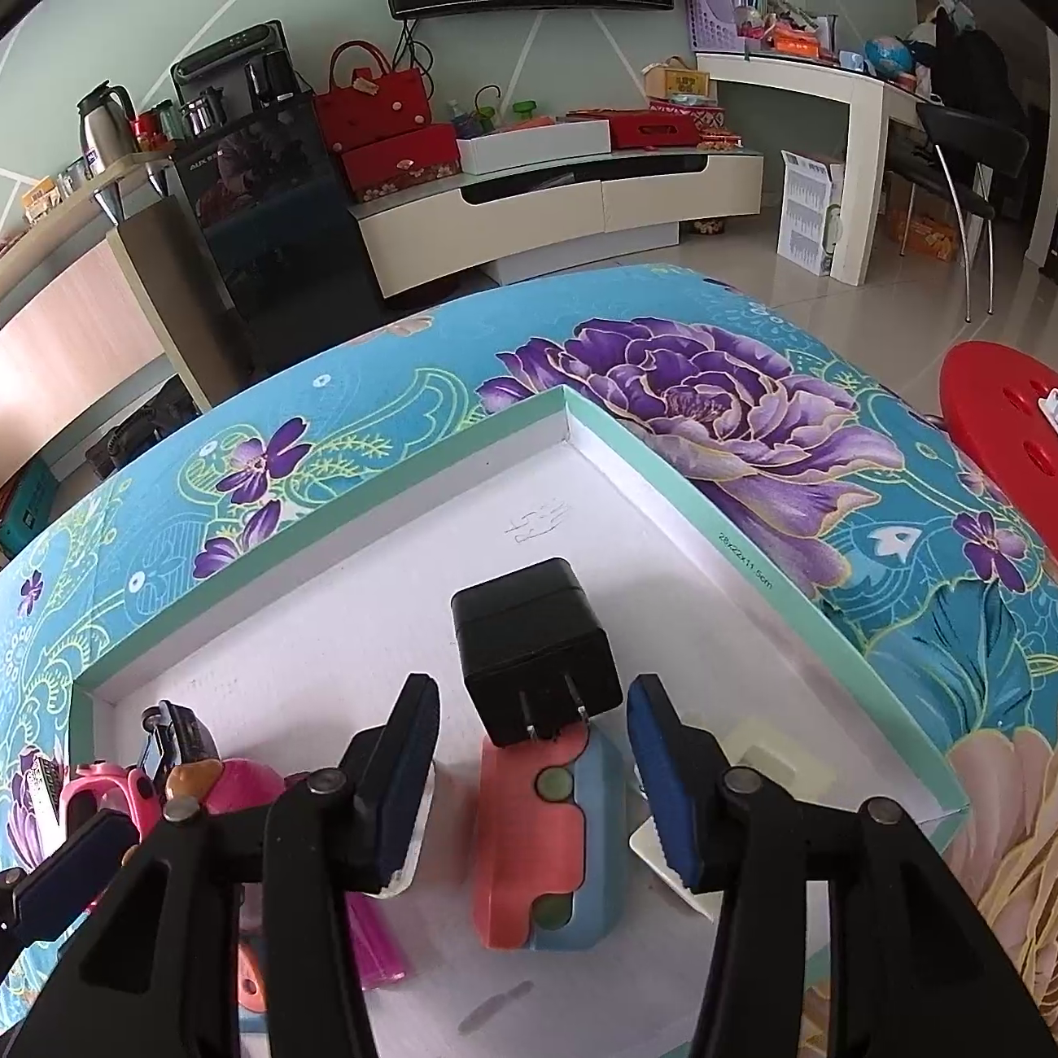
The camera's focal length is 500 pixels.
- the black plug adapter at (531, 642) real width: 3.6 cm
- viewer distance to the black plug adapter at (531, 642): 11.9 cm
